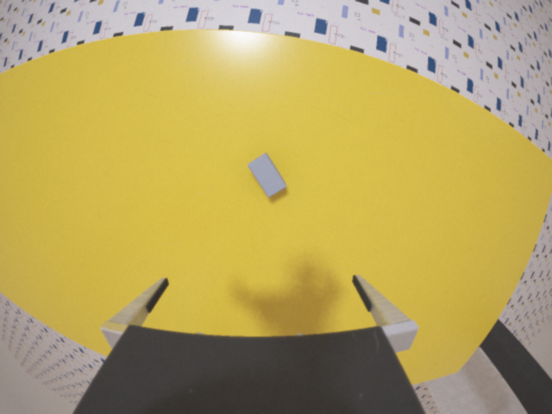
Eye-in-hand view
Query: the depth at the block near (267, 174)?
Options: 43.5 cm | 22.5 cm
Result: 22.5 cm
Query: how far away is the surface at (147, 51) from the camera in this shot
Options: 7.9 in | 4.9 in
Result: 7.9 in
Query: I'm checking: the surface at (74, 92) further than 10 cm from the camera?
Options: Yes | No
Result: Yes
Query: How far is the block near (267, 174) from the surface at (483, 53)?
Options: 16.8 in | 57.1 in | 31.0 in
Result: 57.1 in
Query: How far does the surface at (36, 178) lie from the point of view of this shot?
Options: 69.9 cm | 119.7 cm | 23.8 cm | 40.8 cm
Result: 23.8 cm
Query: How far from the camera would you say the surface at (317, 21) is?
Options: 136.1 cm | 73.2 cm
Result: 73.2 cm
